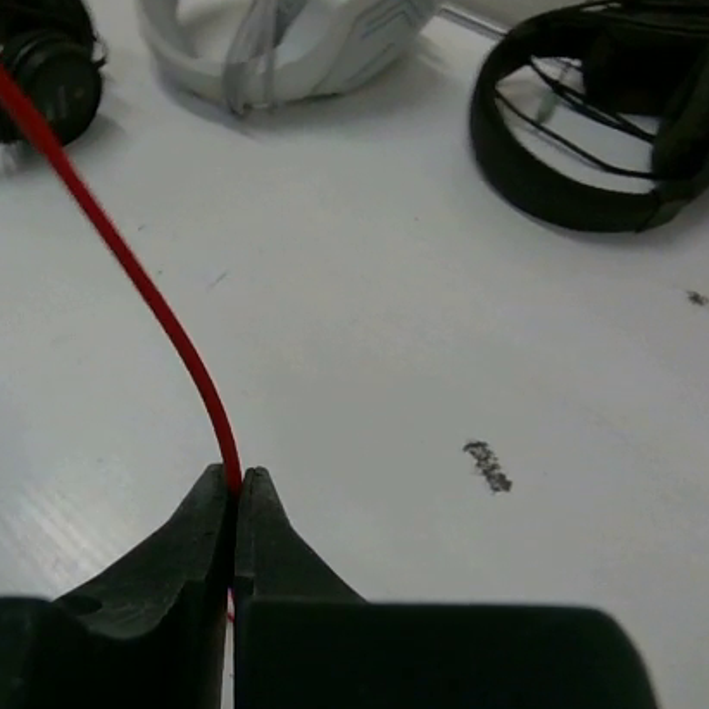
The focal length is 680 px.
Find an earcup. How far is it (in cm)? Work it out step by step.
Location: (54, 69)
Endpoints: (26, 33), (92, 120)
Apparent size = √((92 − 26)² + (120 − 33)²) = 109 px
True size ≈ 6.4 cm
Distance = focal length × true size ÷ apparent size = 680 × 6.4 ÷ 109 = 39.9 cm
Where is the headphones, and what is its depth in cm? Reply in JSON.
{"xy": [38, 14], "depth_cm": 43.1}
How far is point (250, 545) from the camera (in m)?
0.097
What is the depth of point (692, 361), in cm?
34.5
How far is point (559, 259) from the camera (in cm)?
38.5
